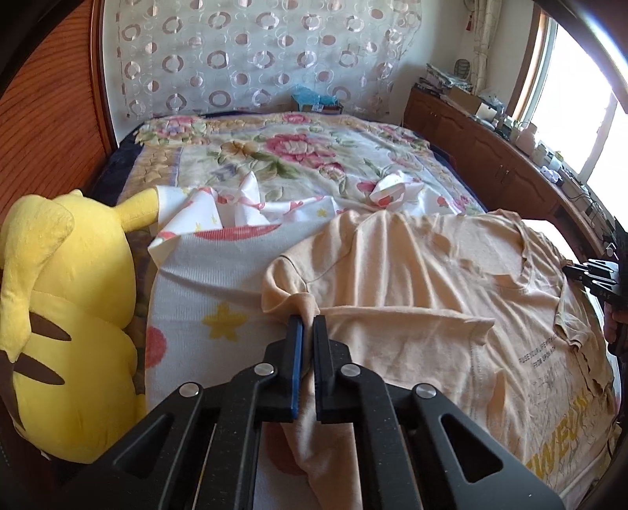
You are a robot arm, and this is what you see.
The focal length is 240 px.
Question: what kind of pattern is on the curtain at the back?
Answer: circles and rings

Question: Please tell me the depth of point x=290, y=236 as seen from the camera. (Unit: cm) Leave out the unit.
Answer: 17

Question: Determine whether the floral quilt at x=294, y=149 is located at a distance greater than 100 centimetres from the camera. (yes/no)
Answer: No

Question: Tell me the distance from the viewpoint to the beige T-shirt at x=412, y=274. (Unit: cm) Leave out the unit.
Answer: 16

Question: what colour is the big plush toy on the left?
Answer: yellow

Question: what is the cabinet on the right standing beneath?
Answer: a bright window

